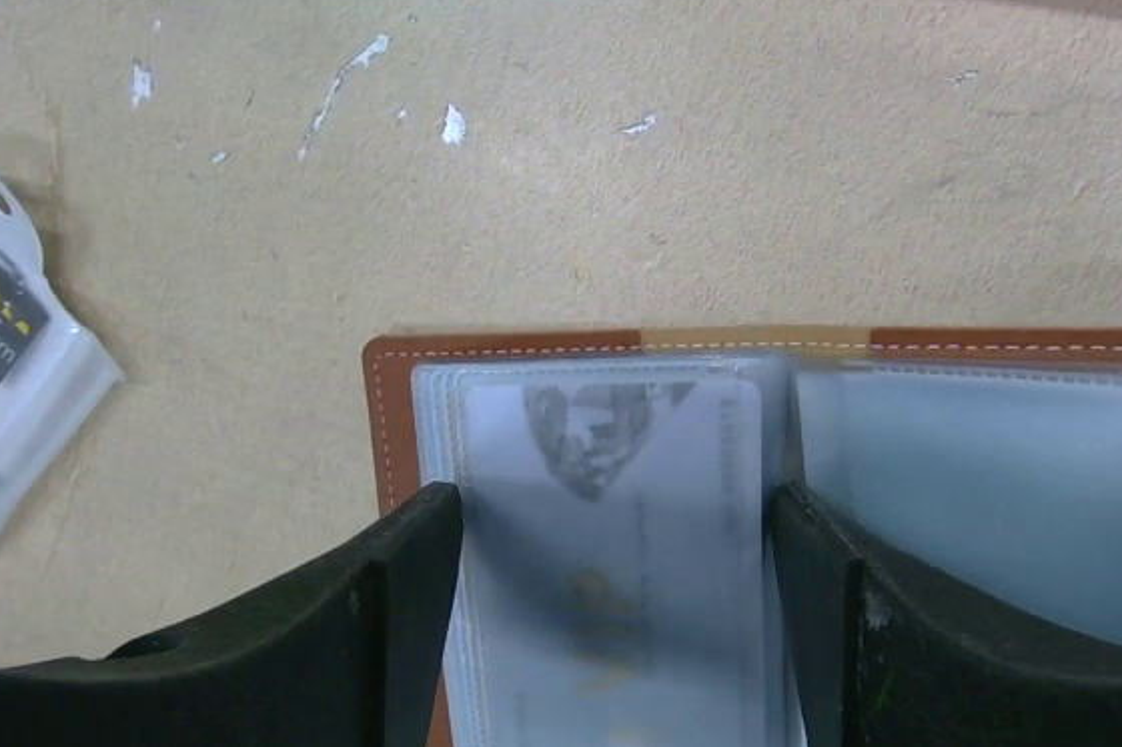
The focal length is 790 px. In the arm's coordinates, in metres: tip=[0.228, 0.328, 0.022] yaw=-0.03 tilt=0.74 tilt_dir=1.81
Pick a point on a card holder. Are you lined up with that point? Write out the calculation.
Card holder: at (1000, 487)
Spot straight below the gripper: (616, 500)
Offset right in the image ≈ 0.068 m
Offset up in the image ≈ 0.006 m
Image right, in the arm's axes = (cos(yaw), sin(yaw)) = (cos(-0.03), sin(-0.03)) = (1.000, -0.030)
Image up, in the arm's axes = (-sin(yaw), cos(yaw)) = (0.030, 1.000)
Move = offset right · image right + offset up · image up = 0.068 · (1.000, -0.030) + 0.006 · (0.030, 1.000) = (0.068, 0.004) m
Goal = tip + move = (0.228, 0.328) + (0.068, 0.004) = (0.296, 0.332) m
Length of the move = √(0.068² + 0.004²) = 0.068 m
Lined up (within 0.02 m)? 0.068 ≥ 0.02, so no
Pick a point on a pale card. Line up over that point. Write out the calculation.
Pale card: at (622, 667)
Spot straight below the gripper: (616, 500)
Offset right in the image ≈ 0.002 m
Offset up in the image ≈ -0.033 m
Image right, in the arm's axes = (cos(yaw), sin(yaw)) = (cos(-0.03), sin(-0.03)) = (1.000, -0.030)
Image up, in the arm's axes = (-sin(yaw), cos(yaw)) = (0.030, 1.000)
Move = offset right · image right + offset up · image up = 0.002 · (1.000, -0.030) + (-0.033) · (0.030, 1.000) = (0.001, -0.033) m
Goal = tip + move = (0.228, 0.328) + (0.001, -0.033) = (0.229, 0.295) m
Length of the move = √(0.001² + (-0.033)²) = 0.033 m
Lined up before the move (within 0.02 m)? 0.033 ≥ 0.02, so no
